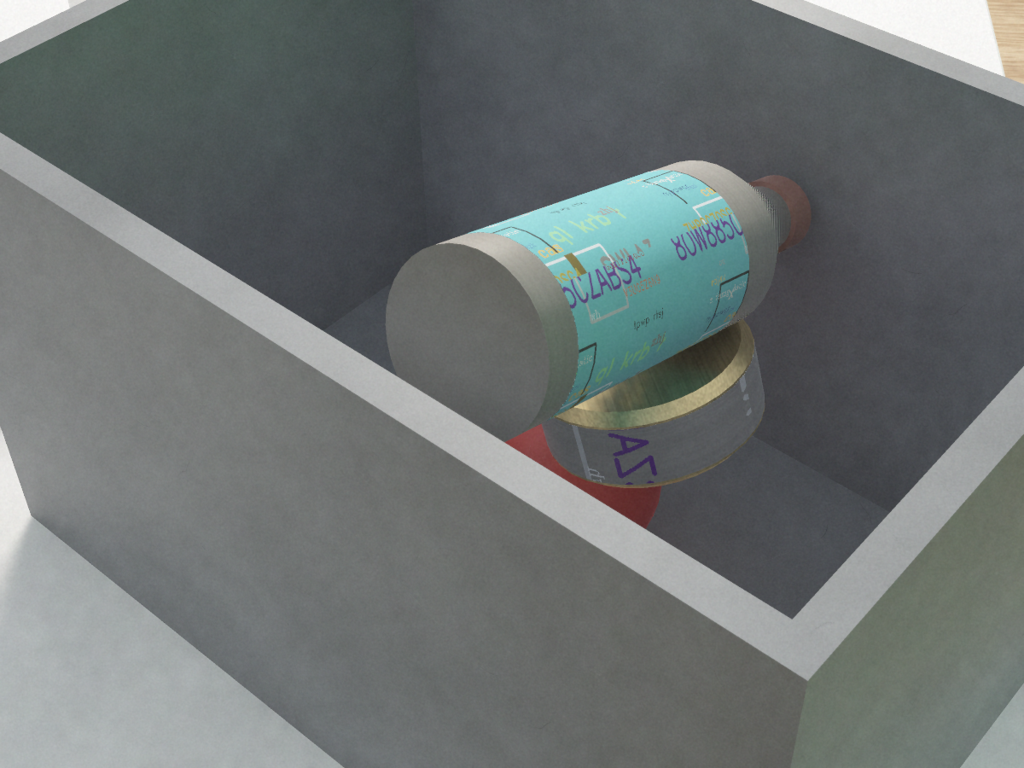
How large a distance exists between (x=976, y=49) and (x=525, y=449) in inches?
20.13

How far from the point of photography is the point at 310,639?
544mm

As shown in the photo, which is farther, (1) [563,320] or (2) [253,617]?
(2) [253,617]

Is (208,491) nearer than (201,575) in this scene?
Yes

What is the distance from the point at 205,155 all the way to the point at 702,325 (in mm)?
248

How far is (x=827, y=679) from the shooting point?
367mm

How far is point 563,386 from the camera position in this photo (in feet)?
1.50

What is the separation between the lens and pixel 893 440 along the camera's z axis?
0.65 meters

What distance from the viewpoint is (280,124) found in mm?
679

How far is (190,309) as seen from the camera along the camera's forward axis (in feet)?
1.53

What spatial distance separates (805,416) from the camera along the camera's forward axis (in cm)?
68.2

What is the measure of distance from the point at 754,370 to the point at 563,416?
73 millimetres

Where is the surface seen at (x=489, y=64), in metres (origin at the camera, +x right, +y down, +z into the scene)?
(-0.010, -0.145, 0.697)

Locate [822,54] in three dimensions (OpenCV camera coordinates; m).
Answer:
(0.115, -0.122, 0.568)

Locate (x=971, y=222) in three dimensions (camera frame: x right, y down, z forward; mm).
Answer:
(169, -59, 564)

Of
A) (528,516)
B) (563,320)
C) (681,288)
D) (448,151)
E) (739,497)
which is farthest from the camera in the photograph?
(448,151)

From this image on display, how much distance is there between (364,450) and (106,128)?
235 mm

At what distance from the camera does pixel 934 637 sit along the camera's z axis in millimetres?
441

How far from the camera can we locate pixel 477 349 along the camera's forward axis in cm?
45.9

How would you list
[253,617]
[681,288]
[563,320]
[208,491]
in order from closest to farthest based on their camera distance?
[563,320], [681,288], [208,491], [253,617]

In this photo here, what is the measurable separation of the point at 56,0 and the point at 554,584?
29.73 inches

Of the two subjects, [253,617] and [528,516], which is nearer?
[528,516]

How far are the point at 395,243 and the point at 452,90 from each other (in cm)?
9.5
